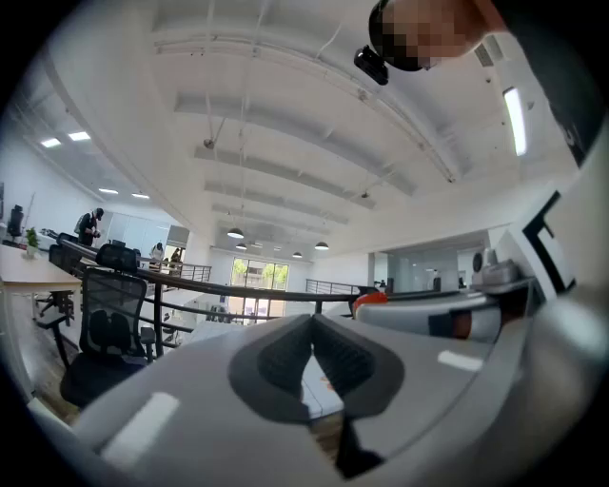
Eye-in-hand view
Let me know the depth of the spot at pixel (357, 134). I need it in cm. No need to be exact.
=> 220 centimetres
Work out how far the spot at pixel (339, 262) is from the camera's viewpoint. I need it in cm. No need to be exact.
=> 614 centimetres
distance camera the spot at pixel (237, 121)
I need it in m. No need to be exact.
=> 2.03 metres
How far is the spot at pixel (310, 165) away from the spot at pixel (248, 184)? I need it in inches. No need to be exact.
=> 83 inches
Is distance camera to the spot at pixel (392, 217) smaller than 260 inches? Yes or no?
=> Yes
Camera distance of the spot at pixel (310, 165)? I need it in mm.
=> 3264 millimetres
